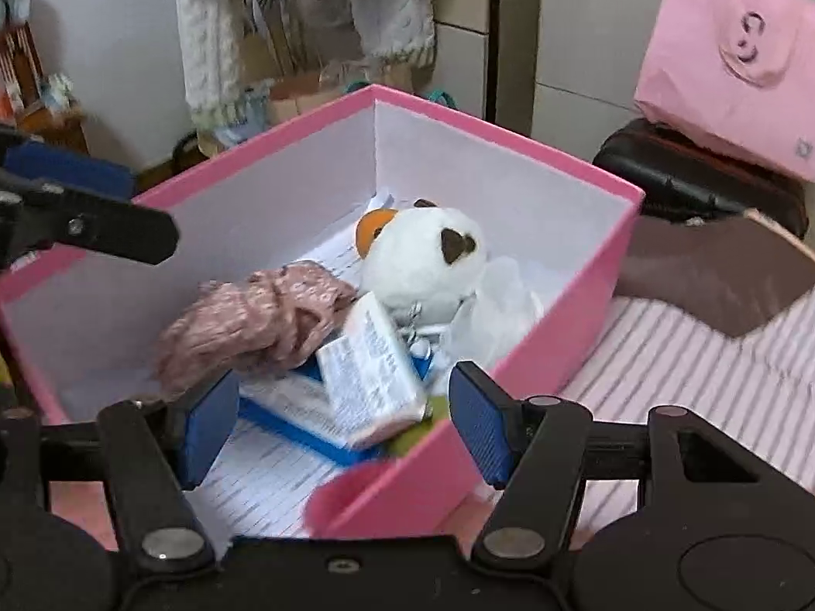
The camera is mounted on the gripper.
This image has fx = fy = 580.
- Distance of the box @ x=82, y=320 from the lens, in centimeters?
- Looking through the camera, the box @ x=82, y=320 is about 29.5 cm away.
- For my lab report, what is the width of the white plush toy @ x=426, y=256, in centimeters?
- The white plush toy @ x=426, y=256 has a width of 7.3 cm.
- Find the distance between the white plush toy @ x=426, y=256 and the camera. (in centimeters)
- In this image, the depth of the white plush toy @ x=426, y=256 is roughly 31.7 cm.
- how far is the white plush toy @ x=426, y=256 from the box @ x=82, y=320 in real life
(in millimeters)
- The Euclidean distance from the box @ x=82, y=320 to the white plush toy @ x=426, y=256 measures 194 mm.
